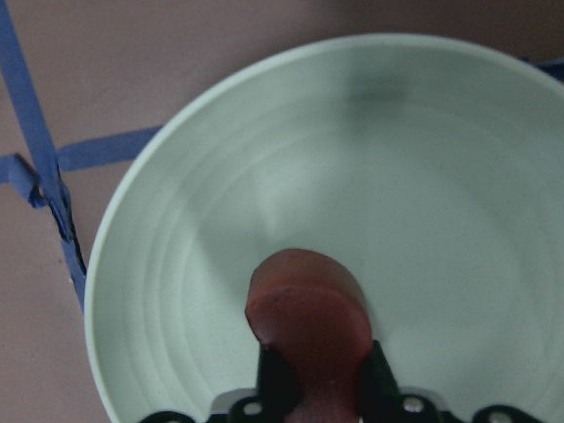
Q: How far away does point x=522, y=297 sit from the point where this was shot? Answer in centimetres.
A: ~17.0 cm
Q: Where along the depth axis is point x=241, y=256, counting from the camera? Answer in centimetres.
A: ~17.1 cm
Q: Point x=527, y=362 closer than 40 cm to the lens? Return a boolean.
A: true
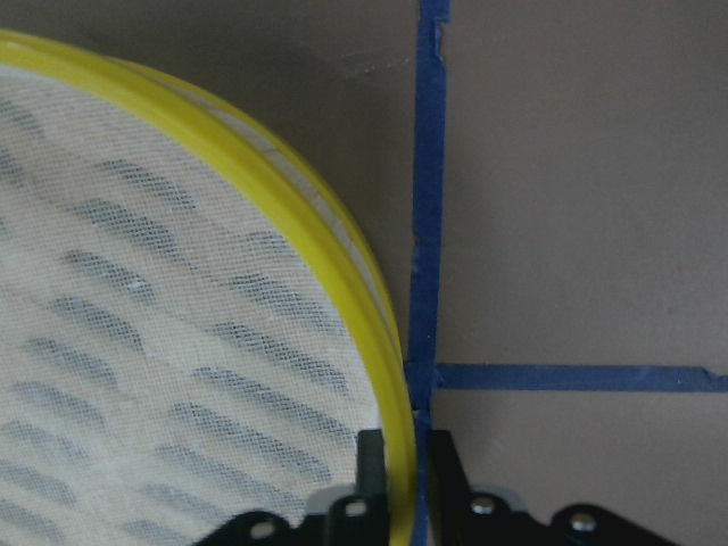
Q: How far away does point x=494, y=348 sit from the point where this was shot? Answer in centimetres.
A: ~18.6 cm
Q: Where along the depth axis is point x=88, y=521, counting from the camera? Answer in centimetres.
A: ~17.5 cm
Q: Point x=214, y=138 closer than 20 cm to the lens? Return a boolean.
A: true
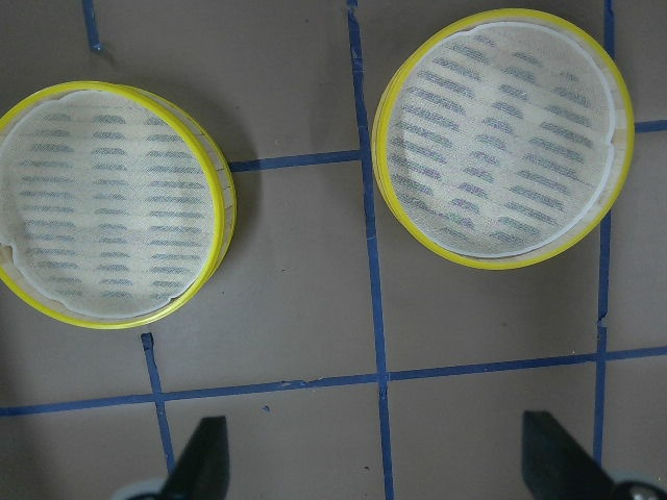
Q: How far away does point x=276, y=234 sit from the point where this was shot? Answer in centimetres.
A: ~48.9 cm
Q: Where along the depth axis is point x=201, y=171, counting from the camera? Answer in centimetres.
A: ~44.5 cm
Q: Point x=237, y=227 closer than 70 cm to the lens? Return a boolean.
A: true
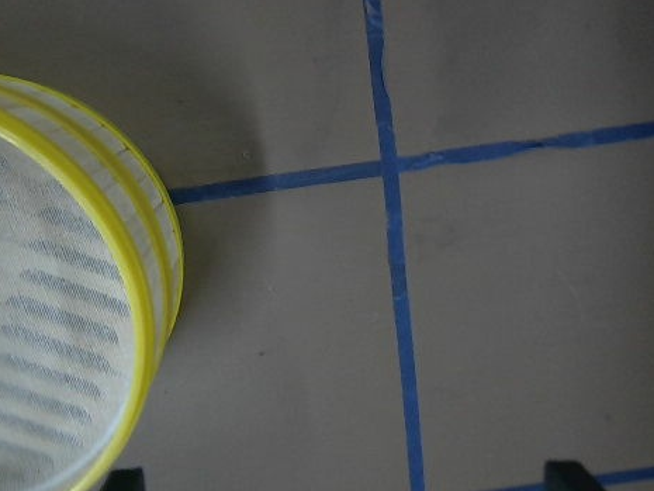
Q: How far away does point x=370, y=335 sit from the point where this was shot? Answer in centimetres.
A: ~42.2 cm
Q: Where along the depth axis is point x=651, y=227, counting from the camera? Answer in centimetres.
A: ~41.9 cm
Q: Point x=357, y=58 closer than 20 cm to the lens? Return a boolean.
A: false
